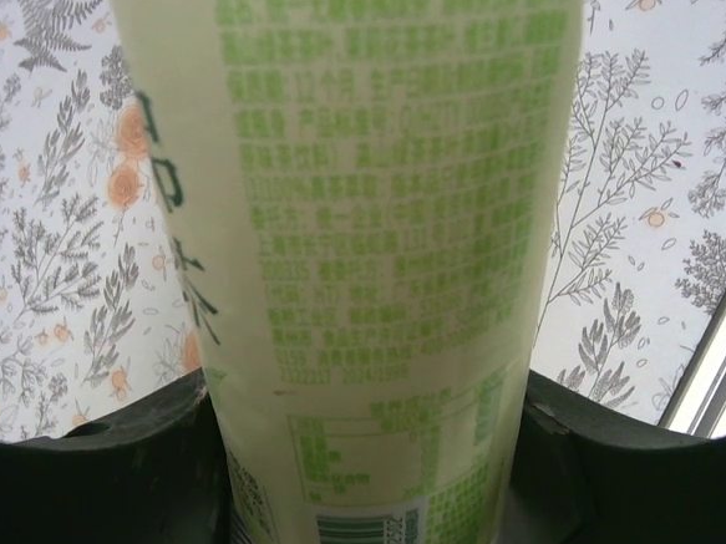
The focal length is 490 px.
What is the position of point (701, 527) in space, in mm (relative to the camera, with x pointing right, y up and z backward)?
(33, -25, -47)

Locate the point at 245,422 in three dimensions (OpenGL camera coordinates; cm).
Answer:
(-1.7, -2.2, -7.0)

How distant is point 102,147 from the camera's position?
363 mm

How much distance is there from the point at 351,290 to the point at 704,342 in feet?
0.86

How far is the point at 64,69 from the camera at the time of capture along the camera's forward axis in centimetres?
37.6

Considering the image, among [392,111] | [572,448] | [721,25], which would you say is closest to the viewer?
[392,111]

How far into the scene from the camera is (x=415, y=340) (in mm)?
61

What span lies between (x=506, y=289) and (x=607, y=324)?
22.8 centimetres

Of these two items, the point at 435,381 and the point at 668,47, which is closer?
the point at 435,381

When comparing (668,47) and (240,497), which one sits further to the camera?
(668,47)

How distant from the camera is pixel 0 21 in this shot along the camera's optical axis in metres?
0.40

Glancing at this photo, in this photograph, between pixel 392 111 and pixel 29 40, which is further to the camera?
pixel 29 40

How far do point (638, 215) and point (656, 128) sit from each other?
4.8 cm

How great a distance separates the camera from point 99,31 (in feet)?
1.21

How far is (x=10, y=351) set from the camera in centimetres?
37.9

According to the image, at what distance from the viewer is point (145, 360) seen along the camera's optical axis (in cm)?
34.3

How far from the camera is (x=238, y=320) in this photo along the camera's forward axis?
61mm

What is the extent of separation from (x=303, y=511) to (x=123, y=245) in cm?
32.8

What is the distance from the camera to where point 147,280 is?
1.133 feet

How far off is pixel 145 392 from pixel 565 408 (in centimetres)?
32.4

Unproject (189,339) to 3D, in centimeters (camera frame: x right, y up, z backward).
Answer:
(-11.9, -4.6, -33.4)

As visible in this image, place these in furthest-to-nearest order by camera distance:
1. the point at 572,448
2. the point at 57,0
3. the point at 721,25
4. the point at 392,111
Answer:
the point at 57,0, the point at 721,25, the point at 572,448, the point at 392,111

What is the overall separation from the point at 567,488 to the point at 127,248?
0.35 m
